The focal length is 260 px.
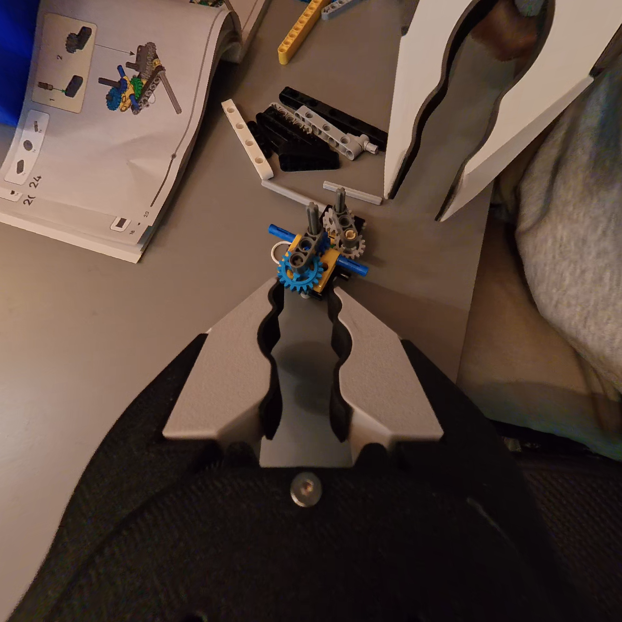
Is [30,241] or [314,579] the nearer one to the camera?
[314,579]

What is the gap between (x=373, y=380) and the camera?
0.256 feet

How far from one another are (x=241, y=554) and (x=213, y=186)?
19.1cm

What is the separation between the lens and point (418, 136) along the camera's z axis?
124 millimetres

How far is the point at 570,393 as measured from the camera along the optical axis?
20.7 centimetres

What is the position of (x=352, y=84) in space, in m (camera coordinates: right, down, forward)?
(0.031, -0.168, 0.194)

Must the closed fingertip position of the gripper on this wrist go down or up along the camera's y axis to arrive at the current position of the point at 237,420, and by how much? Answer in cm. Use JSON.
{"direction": "down", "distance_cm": 4.2}

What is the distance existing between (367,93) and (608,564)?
0.304 m

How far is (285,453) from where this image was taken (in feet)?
0.450

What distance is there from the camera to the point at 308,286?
0.120 metres

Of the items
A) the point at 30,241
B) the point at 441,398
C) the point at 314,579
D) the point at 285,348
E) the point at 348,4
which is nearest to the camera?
the point at 314,579

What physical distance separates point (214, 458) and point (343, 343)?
6.0 centimetres

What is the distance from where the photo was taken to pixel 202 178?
17.9 centimetres

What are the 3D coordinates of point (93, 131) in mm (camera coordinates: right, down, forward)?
(-150, -124, 180)

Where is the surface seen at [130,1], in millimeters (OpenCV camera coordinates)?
(-122, -210, 177)

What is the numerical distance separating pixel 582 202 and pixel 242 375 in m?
0.226

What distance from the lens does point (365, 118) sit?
0.186m

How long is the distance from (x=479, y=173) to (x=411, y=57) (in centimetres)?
5.7

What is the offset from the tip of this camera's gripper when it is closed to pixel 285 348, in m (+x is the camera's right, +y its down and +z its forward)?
(-0.015, 0.036, -0.002)

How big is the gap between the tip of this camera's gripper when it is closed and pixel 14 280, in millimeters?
188

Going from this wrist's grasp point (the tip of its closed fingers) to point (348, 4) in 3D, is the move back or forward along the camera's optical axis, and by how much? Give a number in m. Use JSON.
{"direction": "forward", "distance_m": 0.056}

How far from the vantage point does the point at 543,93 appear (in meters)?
0.098

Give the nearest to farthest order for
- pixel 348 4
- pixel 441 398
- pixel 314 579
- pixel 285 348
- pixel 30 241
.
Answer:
1. pixel 314 579
2. pixel 441 398
3. pixel 285 348
4. pixel 30 241
5. pixel 348 4

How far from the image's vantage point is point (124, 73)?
177 mm

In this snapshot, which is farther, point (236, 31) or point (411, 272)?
point (236, 31)

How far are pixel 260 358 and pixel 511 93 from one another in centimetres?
13.8

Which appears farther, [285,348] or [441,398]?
[285,348]
